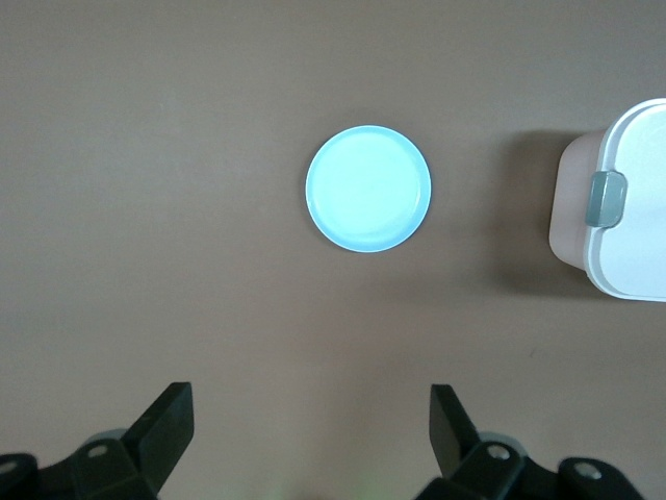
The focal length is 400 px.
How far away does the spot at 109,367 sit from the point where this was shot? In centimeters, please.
The spot at 109,367 sits about 64.9 centimeters away.

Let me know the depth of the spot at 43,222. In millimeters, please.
The camera is 608 millimeters from the spot at 43,222.

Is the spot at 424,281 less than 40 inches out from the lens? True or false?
true

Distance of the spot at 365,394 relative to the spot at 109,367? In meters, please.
Roughly 0.420 meters in a straight line.

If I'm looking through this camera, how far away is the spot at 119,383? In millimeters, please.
The spot at 119,383 sits about 655 millimeters away.

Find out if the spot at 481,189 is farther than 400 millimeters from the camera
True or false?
true

